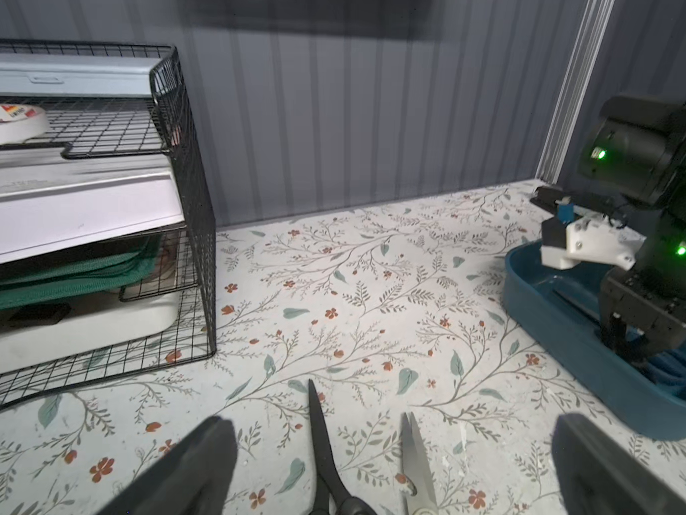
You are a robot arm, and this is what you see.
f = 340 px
Prompt: From the camera's point of view, which is nearer: the spot at <186, 228> or the spot at <493, 304>?
(A) the spot at <186, 228>
(B) the spot at <493, 304>
Response: A

Prompt: Depth-wise, how much farther is the spot at <440, 183> than the spot at <484, 294>?
(A) 3.3 inches
(B) 10.8 inches
(C) 6.0 inches
(D) 1.8 inches
Response: B

Prompt: How far off is the spot at <440, 183> from the spot at <493, 304>?
(A) 26.0 inches
(B) 14.3 inches
(C) 47.5 inches
(D) 86.7 inches
Response: B

Prompt: How far is the spot at <484, 294> located from the spot at <449, 337>?
(A) 2.3 inches
(B) 6.6 inches
(C) 3.9 inches
(D) 11.3 inches
Response: C

Prompt: How much distance lies between the spot at <186, 228> and the spot at <124, 432>, point to point?
(A) 6.9 inches
(B) 13.0 inches
Response: A

Prompt: Estimate the camera's range to the spot at <100, 354>.
(A) 15.5 inches
(B) 25.4 inches
Response: A

Prompt: Quick one: depth of the spot at <449, 337>?
(A) 15.5 inches
(B) 8.9 inches
Response: A

Prompt: Give me the range from the camera to the spot at <124, 432>.
(A) 27.1 inches
(B) 13.0 inches
Response: B

